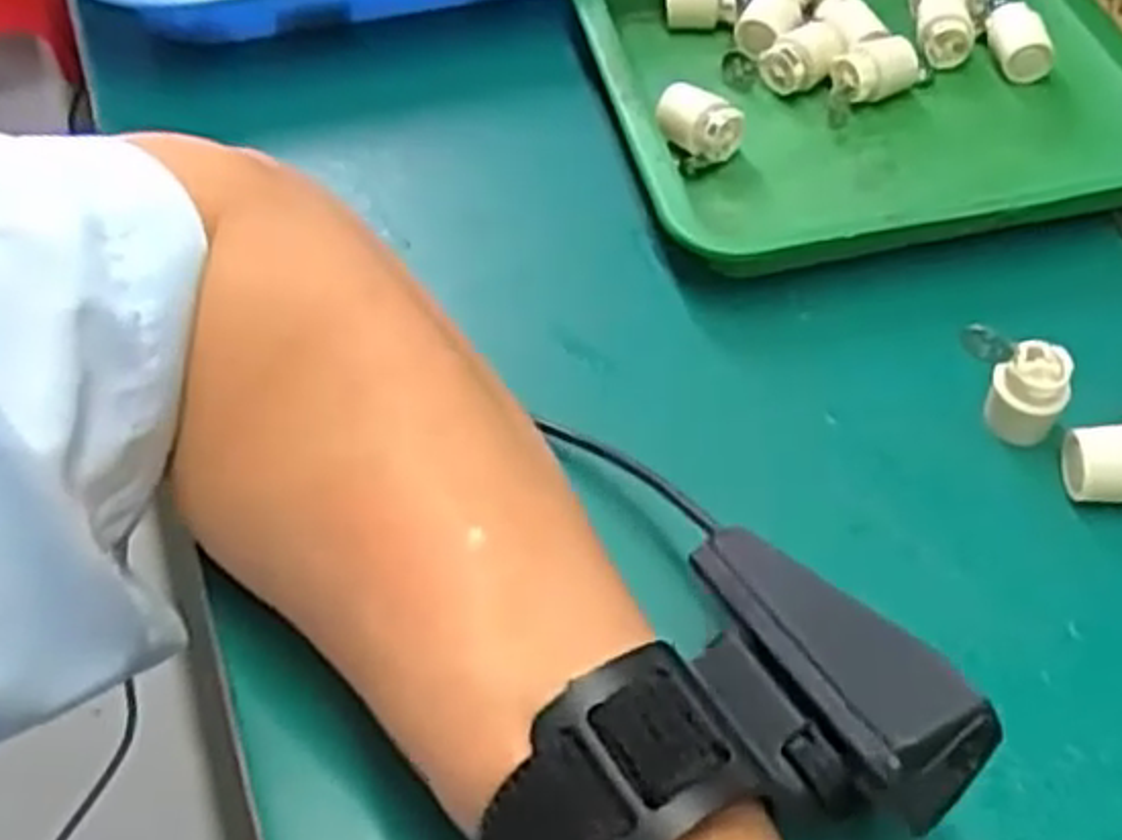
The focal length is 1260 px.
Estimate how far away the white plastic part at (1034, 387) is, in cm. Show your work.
Edges: (1029, 339), (1029, 448)
Physical span ≈ 3.1 cm
Span in pixels = 448 − 339 = 109 px
Depth = focal length × physical span ÷ span in pixels = 1260 × 3.1 ÷ 109 = 35.8 cm
